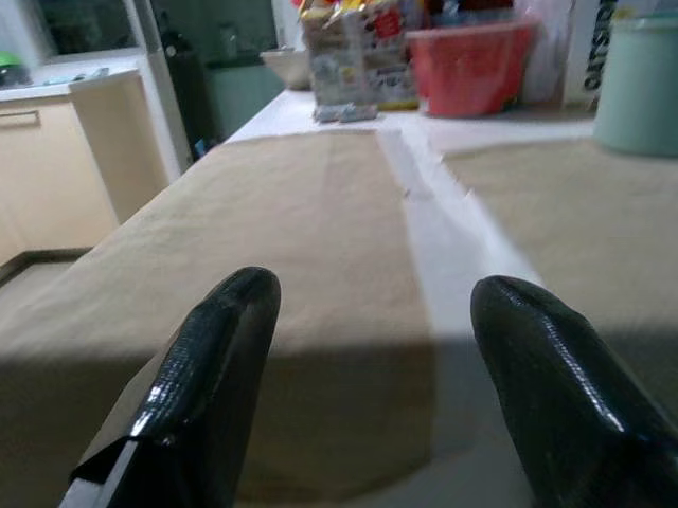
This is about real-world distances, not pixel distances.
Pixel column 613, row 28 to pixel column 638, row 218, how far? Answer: 6 in
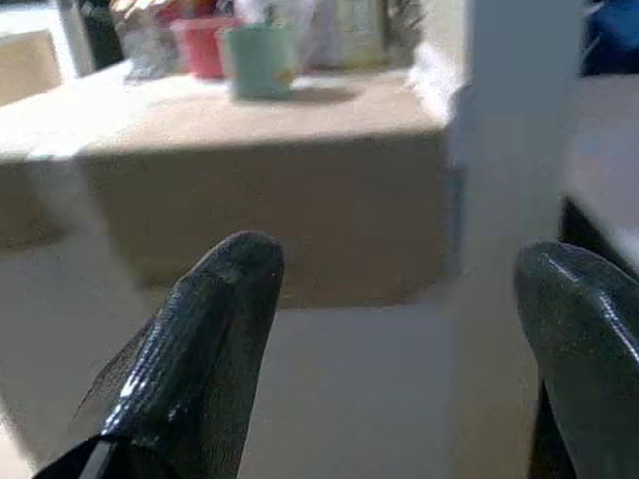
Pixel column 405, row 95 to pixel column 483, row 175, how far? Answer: 5 in
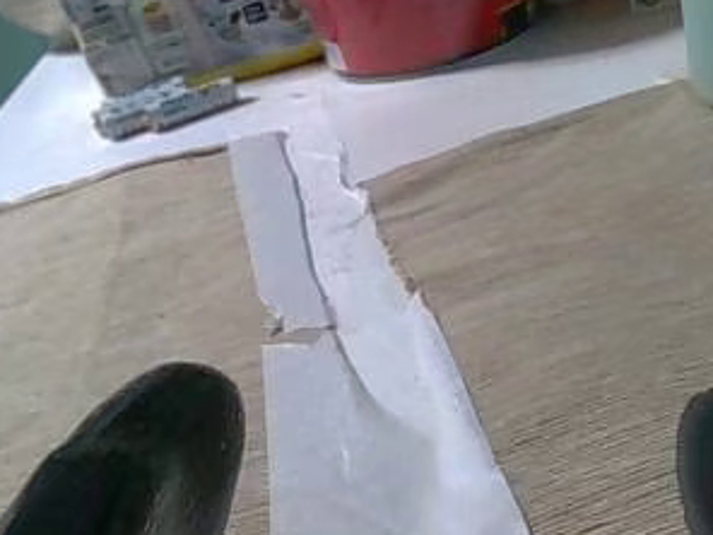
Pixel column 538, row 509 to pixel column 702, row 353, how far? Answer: 2 in
